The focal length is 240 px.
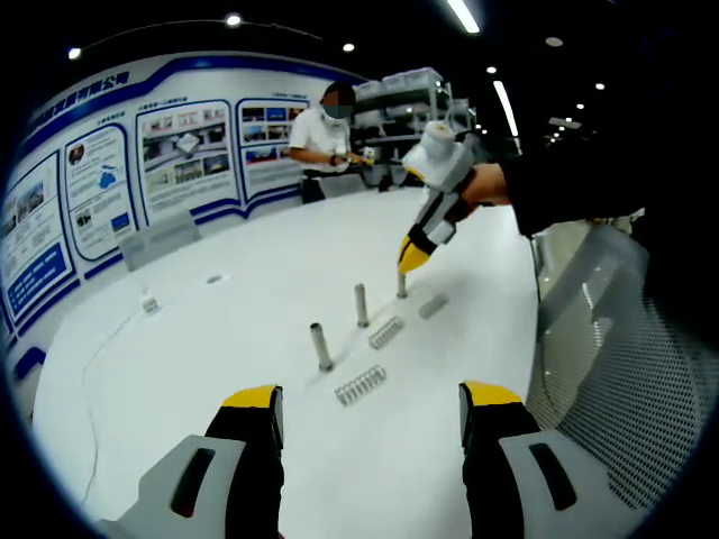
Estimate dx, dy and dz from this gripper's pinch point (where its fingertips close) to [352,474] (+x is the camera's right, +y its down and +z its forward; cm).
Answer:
(-1.4, 9.5, 2.1)

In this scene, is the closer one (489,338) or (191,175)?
(489,338)

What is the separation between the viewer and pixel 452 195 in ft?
0.863

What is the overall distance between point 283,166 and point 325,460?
2.657 metres

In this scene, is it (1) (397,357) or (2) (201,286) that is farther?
(2) (201,286)

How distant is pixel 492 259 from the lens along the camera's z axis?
0.469 meters

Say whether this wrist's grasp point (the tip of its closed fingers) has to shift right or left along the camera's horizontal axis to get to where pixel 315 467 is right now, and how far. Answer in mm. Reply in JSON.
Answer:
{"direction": "left", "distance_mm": 44}

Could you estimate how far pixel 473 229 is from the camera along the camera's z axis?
2.219 feet

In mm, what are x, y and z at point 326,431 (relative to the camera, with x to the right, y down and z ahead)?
(-35, 136, 174)

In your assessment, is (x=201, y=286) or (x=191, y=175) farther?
(x=191, y=175)

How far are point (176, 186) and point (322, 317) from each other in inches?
81.70

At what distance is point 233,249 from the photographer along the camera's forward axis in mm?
668

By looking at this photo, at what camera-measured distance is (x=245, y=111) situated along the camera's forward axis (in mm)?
1685

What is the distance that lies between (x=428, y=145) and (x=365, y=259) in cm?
30.4

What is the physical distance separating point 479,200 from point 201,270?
2.149 feet

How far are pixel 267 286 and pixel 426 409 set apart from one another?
0.354m

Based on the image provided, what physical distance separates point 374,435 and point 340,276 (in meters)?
0.307

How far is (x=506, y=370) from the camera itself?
0.212 m

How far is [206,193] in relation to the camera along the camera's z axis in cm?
170.6

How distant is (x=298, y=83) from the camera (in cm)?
196.6

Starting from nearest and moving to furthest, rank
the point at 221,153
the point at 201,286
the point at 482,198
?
1. the point at 482,198
2. the point at 201,286
3. the point at 221,153

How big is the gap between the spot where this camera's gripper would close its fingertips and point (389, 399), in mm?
107

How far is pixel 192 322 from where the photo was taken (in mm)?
324

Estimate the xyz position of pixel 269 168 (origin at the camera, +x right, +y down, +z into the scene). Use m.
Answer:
(-1.008, -1.107, 2.155)

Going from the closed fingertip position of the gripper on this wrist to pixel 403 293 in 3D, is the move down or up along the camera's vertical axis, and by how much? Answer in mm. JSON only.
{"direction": "up", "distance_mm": 31}

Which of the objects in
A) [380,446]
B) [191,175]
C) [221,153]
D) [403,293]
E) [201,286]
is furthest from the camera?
[221,153]

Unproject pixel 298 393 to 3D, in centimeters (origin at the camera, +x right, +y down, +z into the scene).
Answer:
(-6.8, 11.9, 21.3)
